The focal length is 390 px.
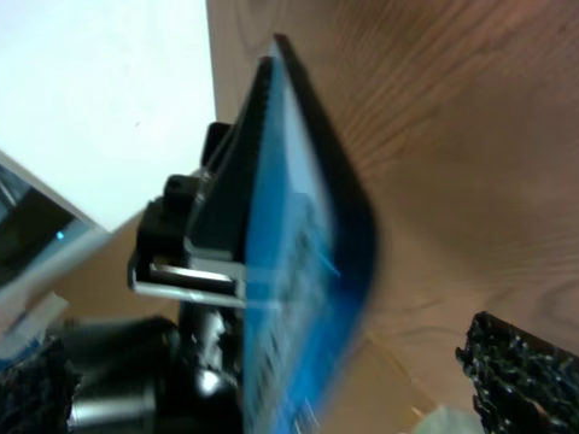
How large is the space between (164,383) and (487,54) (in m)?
0.295

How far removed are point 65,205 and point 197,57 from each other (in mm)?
364

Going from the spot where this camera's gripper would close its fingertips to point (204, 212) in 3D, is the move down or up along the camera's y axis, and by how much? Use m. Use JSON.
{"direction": "up", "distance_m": 0.036}

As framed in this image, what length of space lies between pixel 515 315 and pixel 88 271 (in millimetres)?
789

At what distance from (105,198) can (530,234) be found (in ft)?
2.317

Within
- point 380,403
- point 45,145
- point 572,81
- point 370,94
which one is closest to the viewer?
point 572,81

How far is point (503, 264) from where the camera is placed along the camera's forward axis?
41.7 cm

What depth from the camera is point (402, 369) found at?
3.183 ft

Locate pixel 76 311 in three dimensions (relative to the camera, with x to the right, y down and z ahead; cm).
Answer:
(-45.8, 20.4, 80.1)

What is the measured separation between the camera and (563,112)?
269mm

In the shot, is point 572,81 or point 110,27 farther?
point 110,27

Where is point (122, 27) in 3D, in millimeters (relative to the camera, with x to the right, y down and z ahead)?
(-203, -231, 456)

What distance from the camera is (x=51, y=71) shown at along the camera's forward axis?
434mm

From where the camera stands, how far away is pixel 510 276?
16.60 inches

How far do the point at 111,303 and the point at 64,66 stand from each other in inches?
21.61

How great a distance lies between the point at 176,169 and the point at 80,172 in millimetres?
277

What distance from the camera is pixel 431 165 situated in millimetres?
403

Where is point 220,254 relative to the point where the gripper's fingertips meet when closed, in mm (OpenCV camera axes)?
(-18, -20, 54)

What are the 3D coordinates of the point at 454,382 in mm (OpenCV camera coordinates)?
(38, 38, 94)

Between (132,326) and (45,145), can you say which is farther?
(45,145)

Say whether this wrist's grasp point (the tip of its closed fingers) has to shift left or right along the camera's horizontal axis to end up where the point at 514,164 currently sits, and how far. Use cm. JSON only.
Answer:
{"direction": "right", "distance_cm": 18.6}

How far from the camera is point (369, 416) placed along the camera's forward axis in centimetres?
93.6

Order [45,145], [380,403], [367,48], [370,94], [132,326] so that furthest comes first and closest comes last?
[380,403] → [45,145] → [370,94] → [367,48] → [132,326]

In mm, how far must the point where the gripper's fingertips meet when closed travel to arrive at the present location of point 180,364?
122

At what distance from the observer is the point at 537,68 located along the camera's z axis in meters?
0.261

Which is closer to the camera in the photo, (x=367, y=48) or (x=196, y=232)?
(x=196, y=232)

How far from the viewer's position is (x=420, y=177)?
1.411 ft
